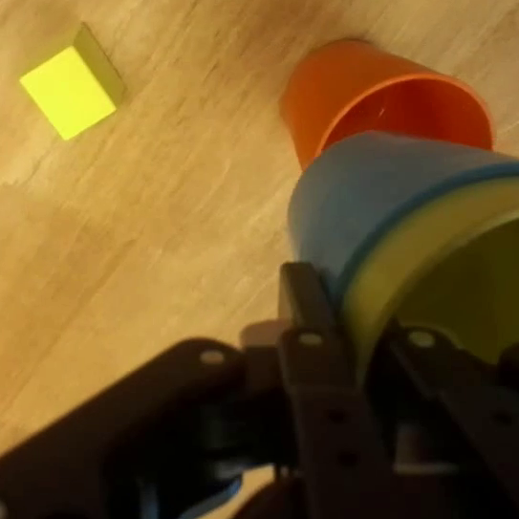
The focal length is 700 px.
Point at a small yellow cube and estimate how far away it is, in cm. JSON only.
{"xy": [74, 83], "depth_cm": 29.9}
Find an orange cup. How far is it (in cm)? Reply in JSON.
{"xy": [358, 90], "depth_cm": 26.1}
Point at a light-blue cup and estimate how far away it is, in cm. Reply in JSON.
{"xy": [379, 174], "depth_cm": 17.1}
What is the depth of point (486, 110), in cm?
26.8
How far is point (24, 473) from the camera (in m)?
0.092
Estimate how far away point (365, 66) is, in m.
0.283
